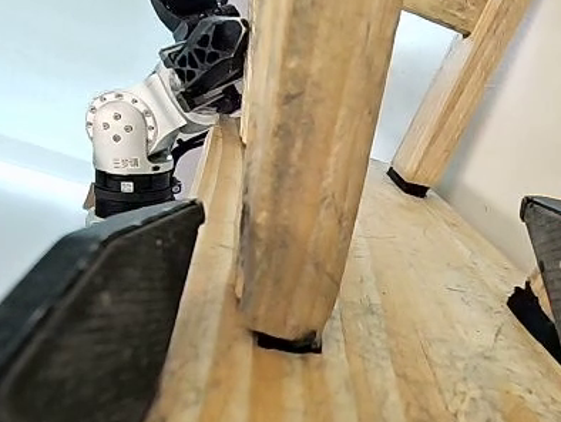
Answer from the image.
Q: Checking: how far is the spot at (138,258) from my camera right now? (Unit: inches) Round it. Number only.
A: 3
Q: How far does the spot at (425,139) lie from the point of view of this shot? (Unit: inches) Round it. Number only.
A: 10
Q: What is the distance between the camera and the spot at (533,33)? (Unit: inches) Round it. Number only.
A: 8
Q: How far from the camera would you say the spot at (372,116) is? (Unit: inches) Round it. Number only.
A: 3
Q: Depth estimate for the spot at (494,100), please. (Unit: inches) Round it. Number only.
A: 9
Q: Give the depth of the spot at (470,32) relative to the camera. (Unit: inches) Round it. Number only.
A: 10
